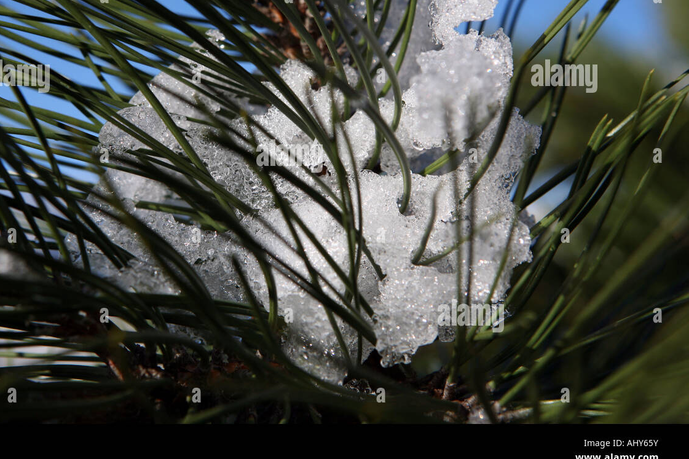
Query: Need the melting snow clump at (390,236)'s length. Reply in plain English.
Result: It comes to about 3.5 in.
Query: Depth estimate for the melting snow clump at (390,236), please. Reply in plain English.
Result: Roughly 4.5 in from the viewpoint.
